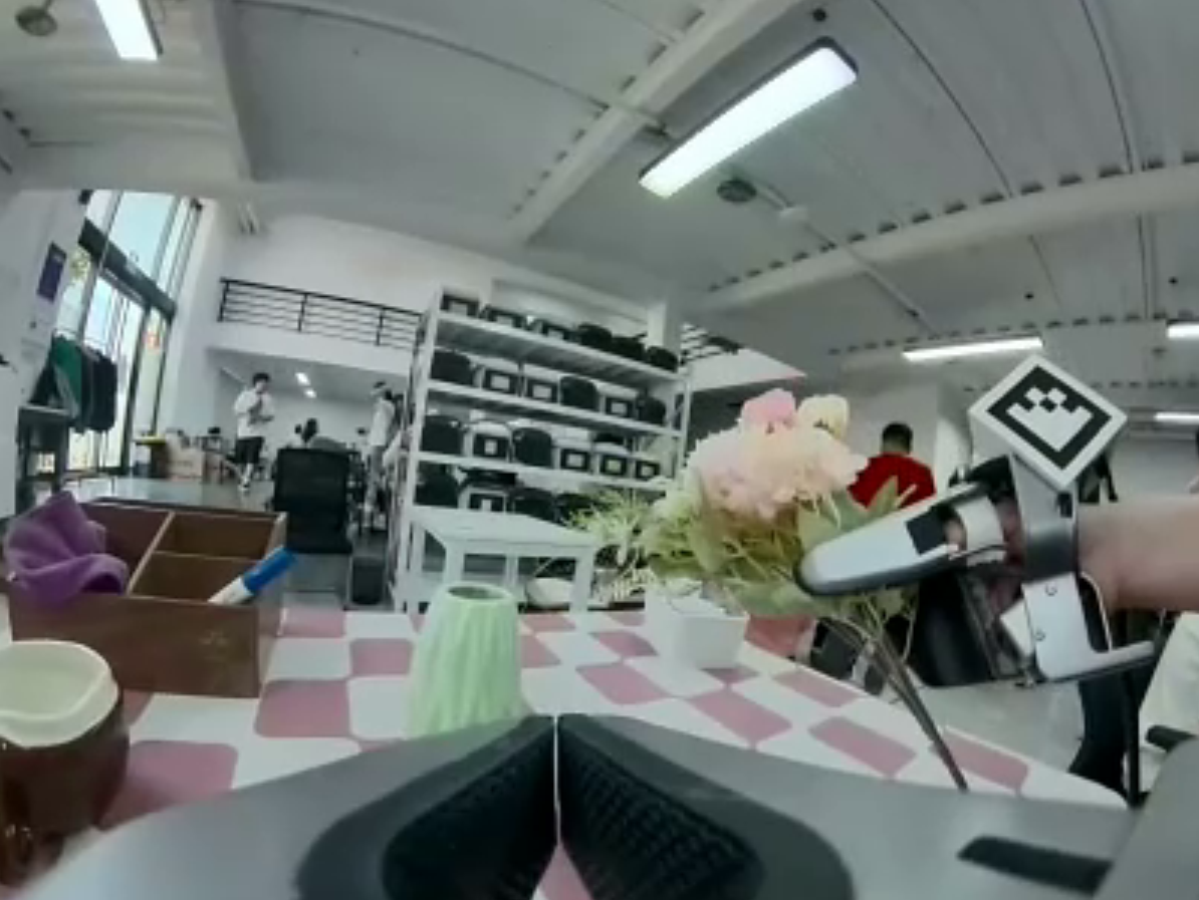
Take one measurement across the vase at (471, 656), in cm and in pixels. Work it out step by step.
Actual size ~ 4.7 cm
Endpoints: (413, 662), (518, 652)
Size in the image = sqrt((518 - 413)**2 + (662 - 652)**2) = 105 px
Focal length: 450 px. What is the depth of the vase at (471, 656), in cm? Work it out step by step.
Depth = focal length * actual size / size in the image = 450 * 4.7 / 105 = 20.1 cm
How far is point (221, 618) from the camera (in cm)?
26.7
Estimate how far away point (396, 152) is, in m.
2.390
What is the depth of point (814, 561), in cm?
22.1
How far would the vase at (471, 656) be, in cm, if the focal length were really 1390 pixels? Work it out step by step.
Depth = focal length * actual size / size in the image = 1390 * 4.7 / 105 = 62.2 cm
